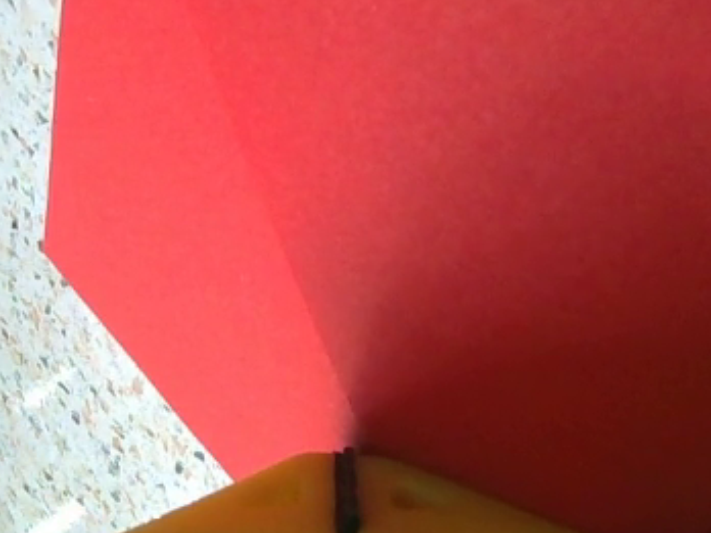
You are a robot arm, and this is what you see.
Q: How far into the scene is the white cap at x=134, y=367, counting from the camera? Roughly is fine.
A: I don't see a white cap.
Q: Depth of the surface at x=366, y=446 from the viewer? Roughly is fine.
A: 0.09 meters
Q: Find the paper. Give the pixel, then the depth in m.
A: x=540, y=172, 0.06 meters
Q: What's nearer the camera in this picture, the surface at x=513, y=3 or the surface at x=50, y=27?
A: the surface at x=513, y=3
